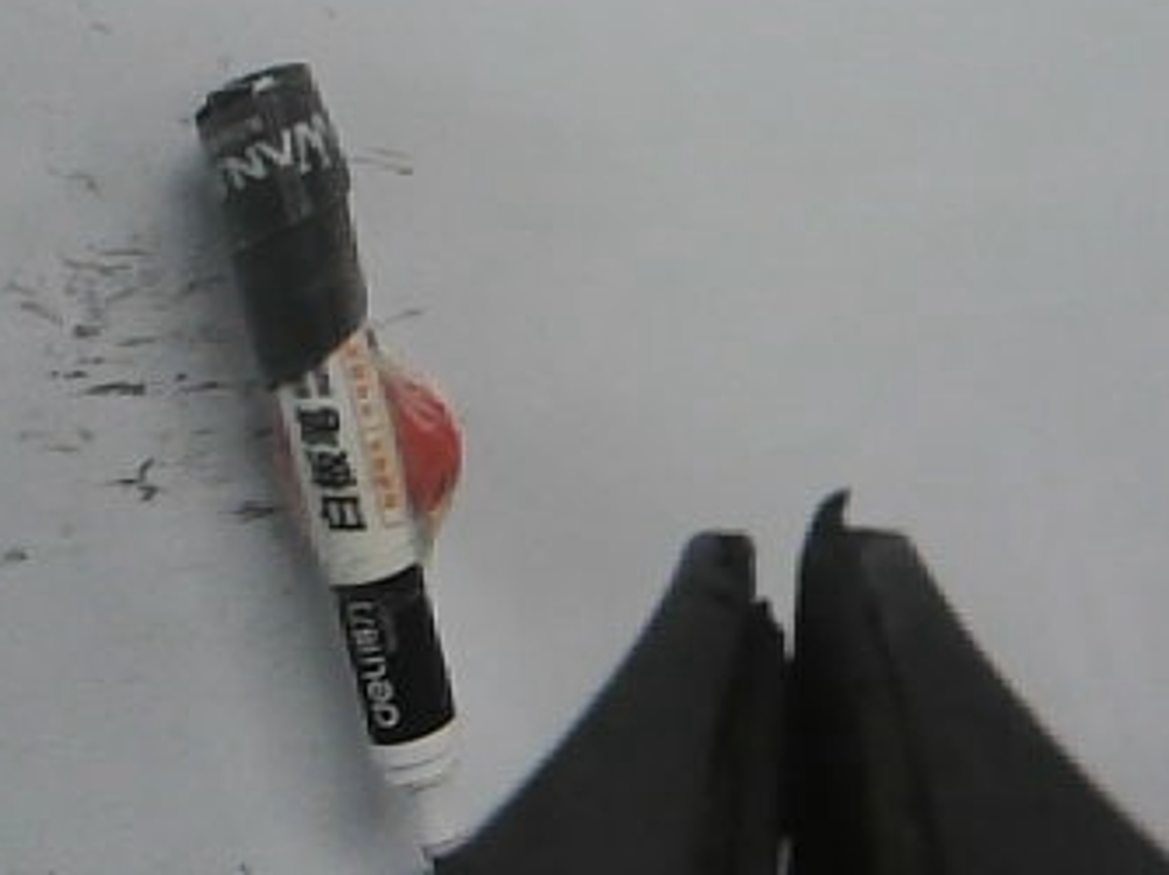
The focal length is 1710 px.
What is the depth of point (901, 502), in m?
0.320
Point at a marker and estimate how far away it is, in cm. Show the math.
Location: (264, 131)
Opposite edges: (296, 477), (401, 451)
Span in pixels = sqrt((401 - 296)**2 + (477 - 451)**2) = 108 px
Real span ~ 1.6 cm
Distance from the camera = focal length * real span / span in pixels = 1710 * 1.6 / 108 = 25.3 cm
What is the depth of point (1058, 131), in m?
0.316
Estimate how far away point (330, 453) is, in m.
0.268
